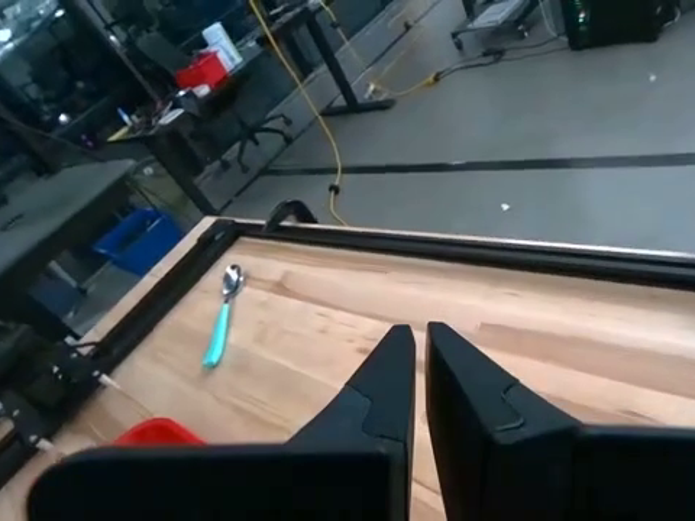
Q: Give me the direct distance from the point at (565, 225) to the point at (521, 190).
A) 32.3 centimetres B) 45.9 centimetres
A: A
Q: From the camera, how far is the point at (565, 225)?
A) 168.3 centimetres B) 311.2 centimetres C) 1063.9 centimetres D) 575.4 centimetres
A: A
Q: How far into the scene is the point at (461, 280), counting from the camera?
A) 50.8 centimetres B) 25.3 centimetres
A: A
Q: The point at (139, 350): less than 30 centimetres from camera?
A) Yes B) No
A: B
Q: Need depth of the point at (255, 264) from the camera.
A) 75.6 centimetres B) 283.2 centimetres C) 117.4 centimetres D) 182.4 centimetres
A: A
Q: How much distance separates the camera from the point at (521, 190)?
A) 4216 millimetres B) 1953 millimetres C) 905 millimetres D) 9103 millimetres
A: B
